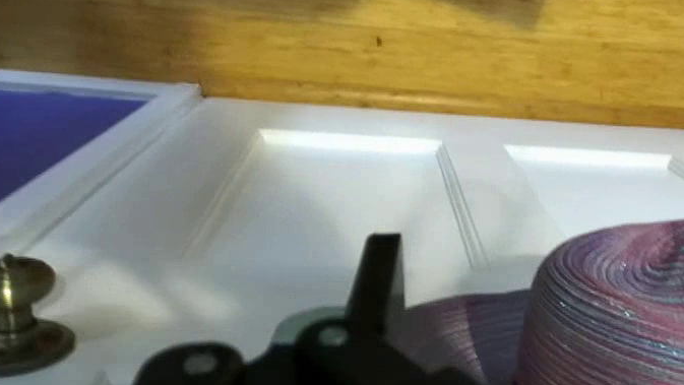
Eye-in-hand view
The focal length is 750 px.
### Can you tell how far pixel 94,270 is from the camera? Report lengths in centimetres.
71.1 centimetres

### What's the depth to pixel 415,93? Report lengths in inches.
58.7 inches

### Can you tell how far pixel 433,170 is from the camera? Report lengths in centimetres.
113.9 centimetres

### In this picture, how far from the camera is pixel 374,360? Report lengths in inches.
4.4 inches

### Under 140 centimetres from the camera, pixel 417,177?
Yes

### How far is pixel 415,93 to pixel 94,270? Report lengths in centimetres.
90.1 centimetres

